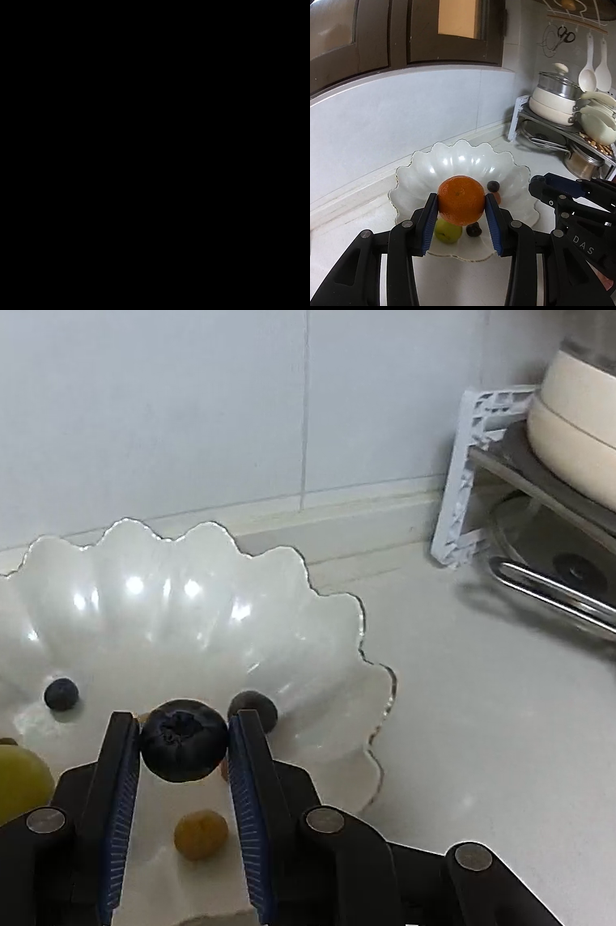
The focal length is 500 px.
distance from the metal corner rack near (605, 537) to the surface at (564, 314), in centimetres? 29.4
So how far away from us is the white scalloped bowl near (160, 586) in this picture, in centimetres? 34.4
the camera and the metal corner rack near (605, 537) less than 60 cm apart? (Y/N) Y
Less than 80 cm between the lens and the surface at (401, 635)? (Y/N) Y
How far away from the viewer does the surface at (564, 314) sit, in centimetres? 40.5
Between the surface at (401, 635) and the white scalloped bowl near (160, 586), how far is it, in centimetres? 18.7
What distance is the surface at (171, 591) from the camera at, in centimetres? 34.4
